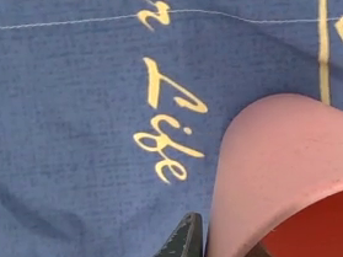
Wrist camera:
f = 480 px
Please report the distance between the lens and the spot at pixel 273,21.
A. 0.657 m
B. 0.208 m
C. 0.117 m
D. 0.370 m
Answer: B
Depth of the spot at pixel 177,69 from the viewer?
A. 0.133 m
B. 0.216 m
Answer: B
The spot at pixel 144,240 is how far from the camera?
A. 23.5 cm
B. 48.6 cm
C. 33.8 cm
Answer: A
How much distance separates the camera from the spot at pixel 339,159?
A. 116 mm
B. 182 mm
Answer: A
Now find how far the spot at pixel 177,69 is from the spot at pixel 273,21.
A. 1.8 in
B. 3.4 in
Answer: A
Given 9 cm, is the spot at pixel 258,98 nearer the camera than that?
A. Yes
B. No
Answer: B
